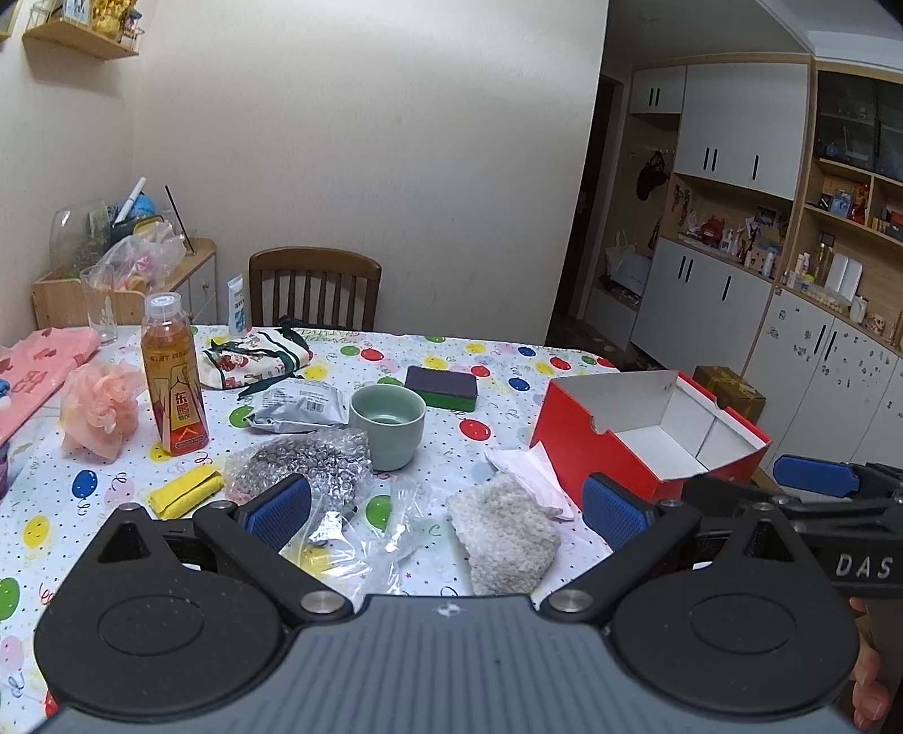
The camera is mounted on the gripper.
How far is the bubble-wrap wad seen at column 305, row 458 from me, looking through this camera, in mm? about 395 mm
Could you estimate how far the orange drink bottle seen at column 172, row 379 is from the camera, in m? about 0.38 m
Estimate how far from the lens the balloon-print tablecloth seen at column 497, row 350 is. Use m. about 0.81 m
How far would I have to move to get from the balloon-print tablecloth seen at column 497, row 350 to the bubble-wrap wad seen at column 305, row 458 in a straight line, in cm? about 49 cm
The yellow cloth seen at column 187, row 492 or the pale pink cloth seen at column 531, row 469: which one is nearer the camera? the yellow cloth
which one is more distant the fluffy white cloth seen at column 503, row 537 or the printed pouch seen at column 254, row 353 the printed pouch
